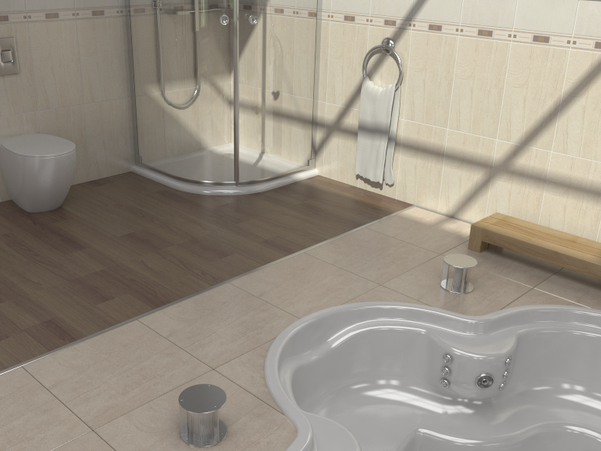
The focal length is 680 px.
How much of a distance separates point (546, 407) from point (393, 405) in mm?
663

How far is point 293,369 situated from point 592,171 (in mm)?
1830

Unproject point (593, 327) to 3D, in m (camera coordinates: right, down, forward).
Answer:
(1.25, 0.43, 2.97)

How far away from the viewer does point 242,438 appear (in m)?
2.14

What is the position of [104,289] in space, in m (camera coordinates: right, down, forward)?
(-0.88, 0.29, 3.03)

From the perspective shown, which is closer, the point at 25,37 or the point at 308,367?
the point at 308,367

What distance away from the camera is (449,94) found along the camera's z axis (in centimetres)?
383

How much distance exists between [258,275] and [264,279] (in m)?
0.05

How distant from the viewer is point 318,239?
12.0 feet

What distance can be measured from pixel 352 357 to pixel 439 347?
372mm

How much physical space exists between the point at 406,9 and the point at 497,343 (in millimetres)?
2003

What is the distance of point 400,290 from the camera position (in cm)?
313

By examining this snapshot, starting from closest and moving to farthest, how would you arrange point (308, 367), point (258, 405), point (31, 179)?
point (258, 405), point (308, 367), point (31, 179)

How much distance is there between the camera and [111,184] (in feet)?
14.3

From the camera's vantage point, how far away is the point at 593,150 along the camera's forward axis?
336cm

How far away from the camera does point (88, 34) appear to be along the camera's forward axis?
4121 mm

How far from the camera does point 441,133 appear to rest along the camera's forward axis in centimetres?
392

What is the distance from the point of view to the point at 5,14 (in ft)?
12.2

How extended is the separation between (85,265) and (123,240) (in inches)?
12.9

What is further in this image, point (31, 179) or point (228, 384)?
point (31, 179)

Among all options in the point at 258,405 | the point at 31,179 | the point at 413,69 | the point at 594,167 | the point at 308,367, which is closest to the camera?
the point at 258,405

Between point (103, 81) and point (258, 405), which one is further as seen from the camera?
point (103, 81)

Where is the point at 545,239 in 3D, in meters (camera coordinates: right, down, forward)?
(1.19, 0.07, 3.39)
